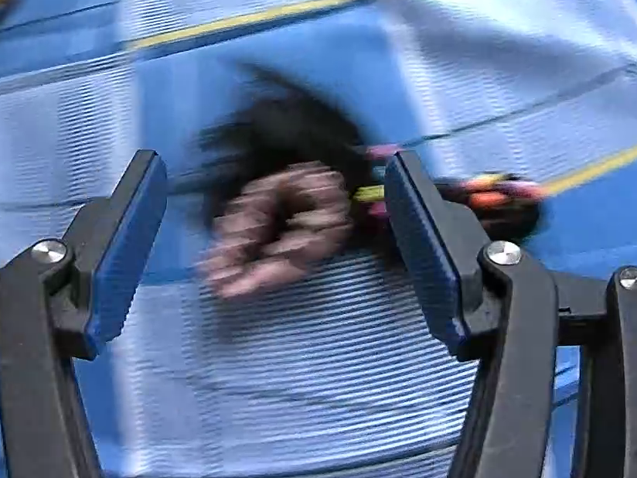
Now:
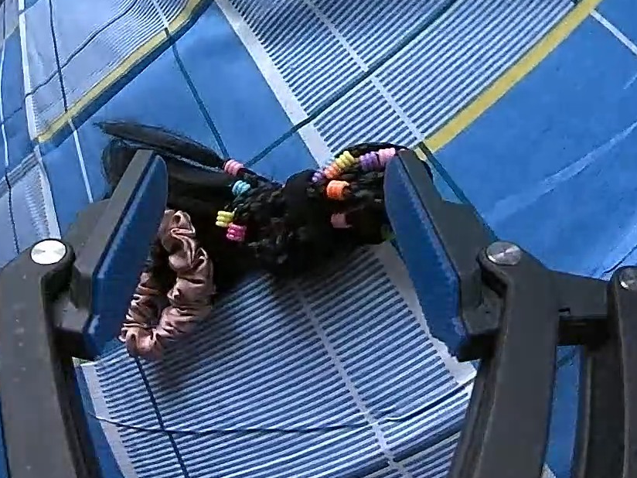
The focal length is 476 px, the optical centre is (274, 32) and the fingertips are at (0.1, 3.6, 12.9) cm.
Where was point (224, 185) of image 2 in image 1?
[367, 164]
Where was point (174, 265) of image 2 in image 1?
[307, 221]
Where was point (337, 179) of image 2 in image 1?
[487, 192]
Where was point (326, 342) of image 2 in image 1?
[415, 327]
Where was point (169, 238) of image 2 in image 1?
[303, 196]
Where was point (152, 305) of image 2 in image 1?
[249, 252]
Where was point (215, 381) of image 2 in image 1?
[287, 342]
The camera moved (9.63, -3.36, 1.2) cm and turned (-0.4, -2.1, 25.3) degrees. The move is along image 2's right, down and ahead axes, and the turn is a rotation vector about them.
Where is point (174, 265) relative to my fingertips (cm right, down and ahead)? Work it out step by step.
In image 1: (307, 221)
Lens distortion: too large to triangulate
Depth by eye: about 17.7 cm
Right of the camera: about -4.1 cm
Down from the camera: about 9.6 cm
Offset = (right, down, depth) - fingertips = (-4.1, 9.6, 17.7) - (0.1, 3.6, 12.9) = (-4.2, 6.0, 4.8) cm
Between the fingers? no
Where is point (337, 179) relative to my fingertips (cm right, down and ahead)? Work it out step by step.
In image 1: (487, 192)
Lens distortion: too large to triangulate
Depth by eye: about 17.2 cm
Right of the camera: about 2.4 cm
Down from the camera: about 5.5 cm
Offset = (right, down, depth) - fingertips = (2.4, 5.5, 17.2) - (0.1, 3.6, 12.9) = (2.3, 1.9, 4.3) cm
Between the fingers? no
